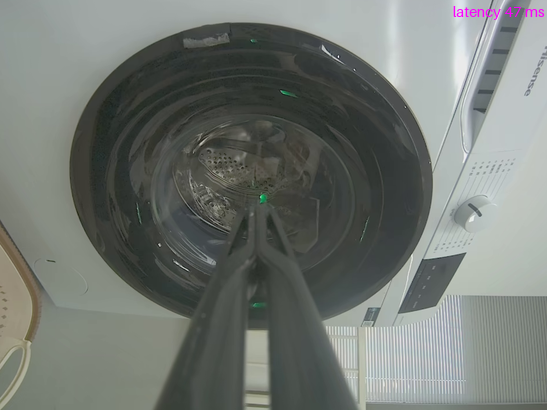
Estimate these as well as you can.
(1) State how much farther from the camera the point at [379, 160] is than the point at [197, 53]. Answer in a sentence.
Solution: The difference in camera distance, the point at [379, 160] minus the point at [197, 53], is 70mm.
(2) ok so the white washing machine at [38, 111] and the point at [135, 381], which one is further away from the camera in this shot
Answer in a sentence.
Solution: Comparing the point at [135, 381] and the white washing machine at [38, 111], the more distant object is the point at [135, 381].
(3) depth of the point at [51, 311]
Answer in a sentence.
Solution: The point at [51, 311] lies at roughly 606mm from the camera.
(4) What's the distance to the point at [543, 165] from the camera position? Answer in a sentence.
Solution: In camera coordinates, the point at [543, 165] has a depth of 476mm.
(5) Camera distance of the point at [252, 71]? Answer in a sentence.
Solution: The estimated depth of the point at [252, 71] from the camera is 300mm.
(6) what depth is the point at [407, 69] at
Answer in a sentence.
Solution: Looking through the camera, the point at [407, 69] is about 326mm away.
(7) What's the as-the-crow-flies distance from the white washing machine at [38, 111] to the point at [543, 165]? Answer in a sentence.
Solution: The Euclidean distance from the white washing machine at [38, 111] to the point at [543, 165] measures 790mm.
